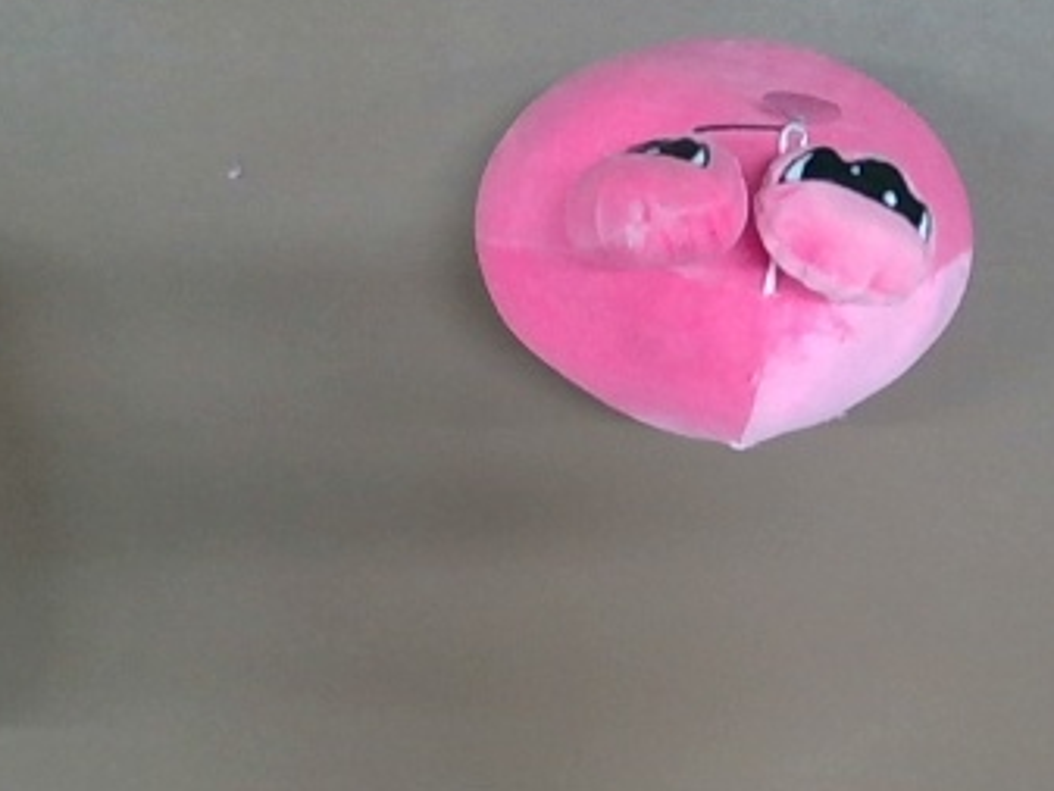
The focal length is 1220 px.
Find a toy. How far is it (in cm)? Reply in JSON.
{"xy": [724, 232], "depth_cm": 35.3}
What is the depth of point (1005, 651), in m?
0.59
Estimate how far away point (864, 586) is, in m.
0.59
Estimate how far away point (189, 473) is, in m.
0.58
